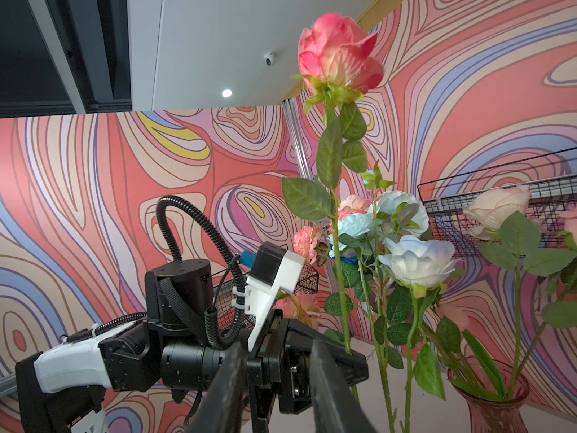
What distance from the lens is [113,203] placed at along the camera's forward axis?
650 millimetres

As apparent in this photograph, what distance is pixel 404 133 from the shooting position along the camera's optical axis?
2.334 ft

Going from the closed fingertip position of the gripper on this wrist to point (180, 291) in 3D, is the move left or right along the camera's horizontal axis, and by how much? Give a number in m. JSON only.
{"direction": "left", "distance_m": 0.097}

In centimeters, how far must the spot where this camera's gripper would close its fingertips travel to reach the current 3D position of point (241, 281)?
13.4

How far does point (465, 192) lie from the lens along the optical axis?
62.8 centimetres

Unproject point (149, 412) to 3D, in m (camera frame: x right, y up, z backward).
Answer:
(-0.384, -0.507, -0.642)

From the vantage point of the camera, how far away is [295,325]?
0.825ft

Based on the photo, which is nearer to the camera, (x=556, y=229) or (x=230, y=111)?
(x=556, y=229)

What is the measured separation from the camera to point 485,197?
1.268 ft

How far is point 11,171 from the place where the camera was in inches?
21.38

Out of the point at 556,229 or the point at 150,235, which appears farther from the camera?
the point at 150,235

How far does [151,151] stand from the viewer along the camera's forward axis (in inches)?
28.24

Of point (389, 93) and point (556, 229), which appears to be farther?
point (389, 93)

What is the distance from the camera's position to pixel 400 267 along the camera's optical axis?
0.897 feet

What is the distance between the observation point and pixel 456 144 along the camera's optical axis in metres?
0.623

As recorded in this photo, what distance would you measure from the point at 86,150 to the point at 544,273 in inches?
38.38

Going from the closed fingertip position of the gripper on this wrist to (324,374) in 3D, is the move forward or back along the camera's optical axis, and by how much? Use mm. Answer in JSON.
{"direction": "back", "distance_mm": 20}

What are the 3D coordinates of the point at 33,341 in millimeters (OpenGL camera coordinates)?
(-607, -277, -534)

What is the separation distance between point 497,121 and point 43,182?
1078mm

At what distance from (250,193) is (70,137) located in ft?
1.750

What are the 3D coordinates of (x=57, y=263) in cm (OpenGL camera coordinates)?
(-58.3, -11.0, -57.2)

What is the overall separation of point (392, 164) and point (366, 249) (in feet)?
1.732

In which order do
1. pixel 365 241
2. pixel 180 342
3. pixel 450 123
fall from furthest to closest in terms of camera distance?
pixel 450 123, pixel 365 241, pixel 180 342

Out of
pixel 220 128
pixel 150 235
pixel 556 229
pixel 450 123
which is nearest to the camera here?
pixel 556 229

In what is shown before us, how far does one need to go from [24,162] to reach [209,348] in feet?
2.313

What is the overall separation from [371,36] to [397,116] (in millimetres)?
573

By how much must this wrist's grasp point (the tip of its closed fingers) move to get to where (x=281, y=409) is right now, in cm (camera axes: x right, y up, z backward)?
(0.0, -11.7, -13.0)
